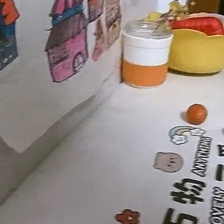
depth of the orange-white jar @ (146, 58) relative to the spot at pixel (94, 158), how much more
[centimetres] Reply in plain English.
=> From the camera, the orange-white jar @ (146, 58) is more distant than the spot at pixel (94, 158) by 15.8 cm.
Depth ordering question: the spot at pixel (67, 88) in front of the yellow bowl @ (205, 49) relative to the camera?
=> yes
Can you tell how far the spot at pixel (112, 131) is from the camera in centimetres? Reply in plain English.
=> From the viewpoint of this photo, the spot at pixel (112, 131) is 39.9 cm away.
